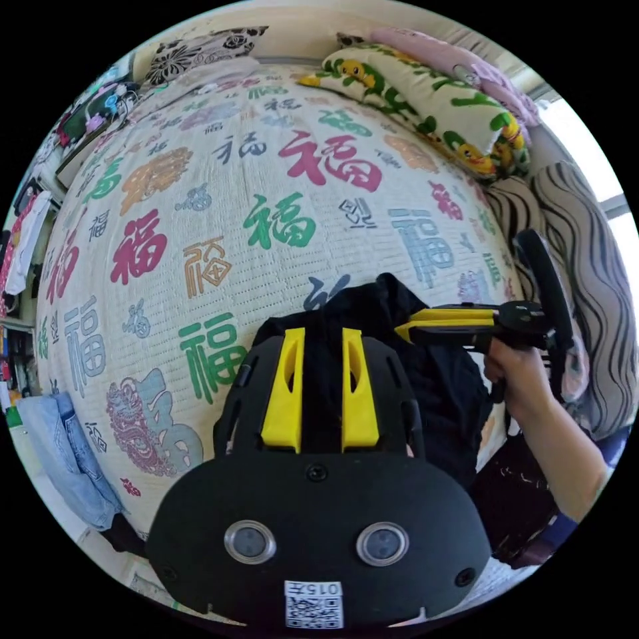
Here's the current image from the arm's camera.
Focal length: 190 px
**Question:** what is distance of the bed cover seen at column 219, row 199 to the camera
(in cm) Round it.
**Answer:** 25cm

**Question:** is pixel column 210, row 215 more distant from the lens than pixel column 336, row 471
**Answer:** Yes

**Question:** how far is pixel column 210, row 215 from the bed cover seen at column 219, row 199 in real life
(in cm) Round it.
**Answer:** 4cm

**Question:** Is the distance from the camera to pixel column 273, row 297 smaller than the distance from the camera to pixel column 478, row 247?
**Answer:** Yes

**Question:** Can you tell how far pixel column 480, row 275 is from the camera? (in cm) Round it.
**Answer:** 37cm

